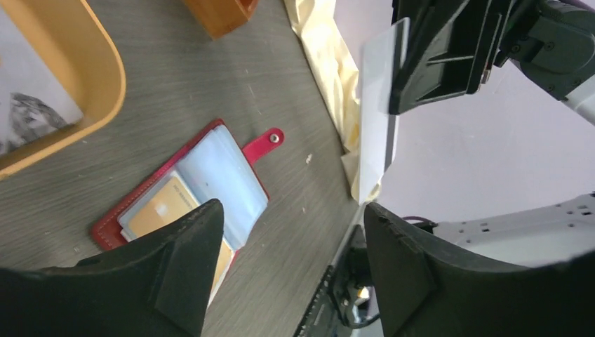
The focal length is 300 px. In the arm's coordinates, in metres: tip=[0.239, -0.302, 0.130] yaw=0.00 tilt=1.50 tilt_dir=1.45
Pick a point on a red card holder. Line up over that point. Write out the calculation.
Red card holder: at (106, 228)
Going straight down, the gripper lands at: (138, 243)
Offset right in the picture ≈ -0.025 m
Offset up in the picture ≈ 0.001 m
Picture right, in the arm's axes = (cos(yaw), sin(yaw)) = (cos(0.00), sin(0.00)) = (1.000, 0.000)
Picture up, in the arm's axes = (-sin(yaw), cos(yaw)) = (0.000, 1.000)
Move = offset right * picture right + offset up * picture up = -0.025 * (1.000, 0.000) + 0.001 * (0.000, 1.000) = (-0.025, 0.001) m
Target = tip + move = (0.239, -0.302) + (-0.025, 0.001) = (0.214, -0.301) m
Distance to move = sqrt((-0.025)^2 + 0.001^2) = 0.025 m
Already lined up (within 0.02 m)? 0.025 >= 0.02, so no
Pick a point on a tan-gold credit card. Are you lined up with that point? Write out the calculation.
Tan-gold credit card: at (172, 201)
Going straight down, the gripper lands at: (138, 243)
Offset right in the picture ≈ 0.011 m
Offset up in the picture ≈ 0.033 m
Picture right, in the arm's axes = (cos(yaw), sin(yaw)) = (cos(0.00), sin(0.00)) = (1.000, 0.000)
Picture up, in the arm's axes = (-sin(yaw), cos(yaw)) = (0.000, 1.000)
Move = offset right * picture right + offset up * picture up = 0.011 * (1.000, 0.000) + 0.033 * (0.000, 1.000) = (0.011, 0.033) m
Target = tip + move = (0.239, -0.302) + (0.011, 0.033) = (0.250, -0.269) m
Distance to move = sqrt(0.011^2 + 0.033^2) = 0.035 m
Lined up (within 0.02 m)? 0.035 >= 0.02, so no
